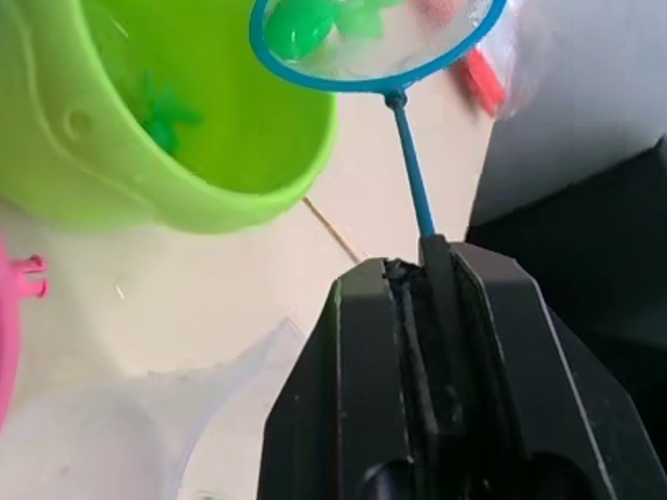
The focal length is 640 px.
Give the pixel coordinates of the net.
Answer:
[381, 0]

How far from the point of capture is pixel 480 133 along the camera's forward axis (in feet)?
1.856

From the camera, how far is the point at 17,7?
165 millimetres

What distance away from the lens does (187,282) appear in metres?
0.272

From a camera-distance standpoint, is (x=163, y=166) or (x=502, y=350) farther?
(x=163, y=166)

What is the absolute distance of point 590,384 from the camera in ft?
0.203

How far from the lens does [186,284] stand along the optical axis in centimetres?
27.1

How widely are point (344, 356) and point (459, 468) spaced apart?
16mm

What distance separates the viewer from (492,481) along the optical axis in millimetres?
59

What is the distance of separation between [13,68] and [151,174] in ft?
0.146

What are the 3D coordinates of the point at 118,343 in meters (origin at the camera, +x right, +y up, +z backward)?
(-0.080, -0.035, -0.241)

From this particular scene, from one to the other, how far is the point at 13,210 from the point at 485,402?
201 mm

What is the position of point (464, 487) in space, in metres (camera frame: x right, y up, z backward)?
(0.013, -0.024, -0.062)

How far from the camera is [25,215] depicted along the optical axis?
0.729ft

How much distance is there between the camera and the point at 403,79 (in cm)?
18.6

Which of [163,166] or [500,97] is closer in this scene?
[163,166]

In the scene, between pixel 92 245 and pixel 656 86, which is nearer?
pixel 92 245

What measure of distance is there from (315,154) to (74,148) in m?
0.077
